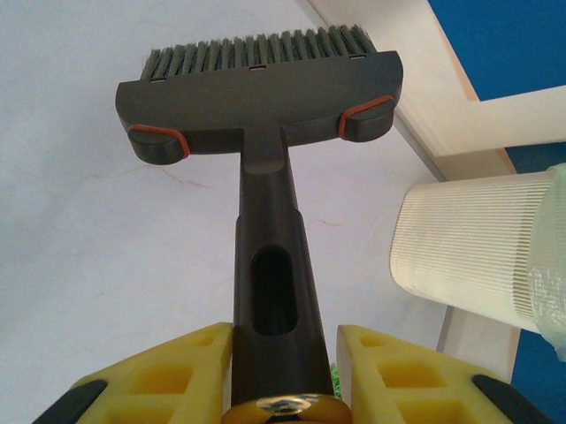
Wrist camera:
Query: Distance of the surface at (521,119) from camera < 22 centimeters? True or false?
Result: False
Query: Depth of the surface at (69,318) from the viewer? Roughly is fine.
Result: 30 centimeters
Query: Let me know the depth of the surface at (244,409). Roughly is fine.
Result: 7 centimeters
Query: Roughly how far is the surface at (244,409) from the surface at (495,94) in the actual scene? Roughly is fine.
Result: 60 centimeters
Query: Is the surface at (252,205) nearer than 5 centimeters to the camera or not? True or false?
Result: False
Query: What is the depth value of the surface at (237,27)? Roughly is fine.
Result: 40 centimeters
